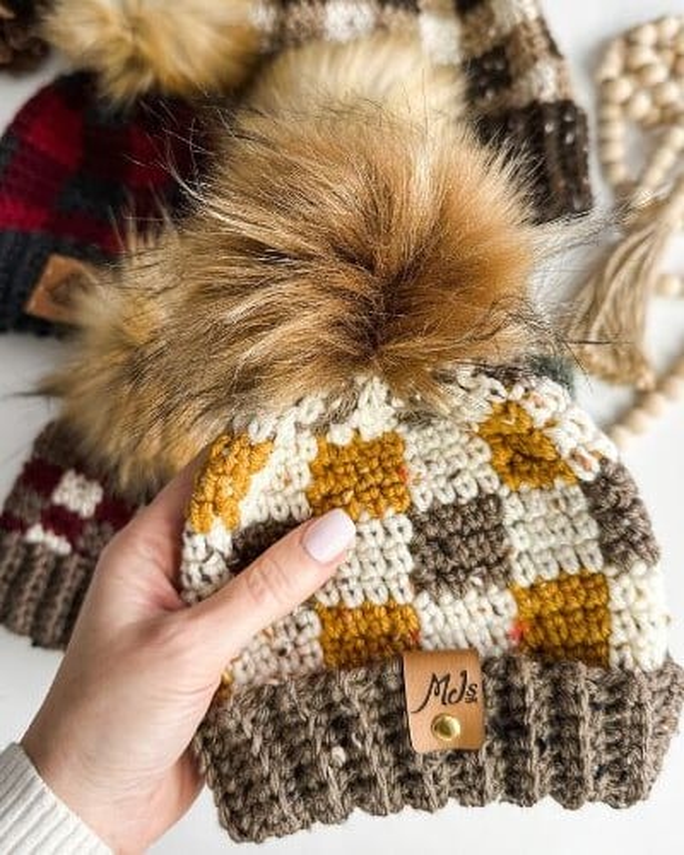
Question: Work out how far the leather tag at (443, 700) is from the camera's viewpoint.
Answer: Around 21.9 inches.

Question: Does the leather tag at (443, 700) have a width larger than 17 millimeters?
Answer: yes

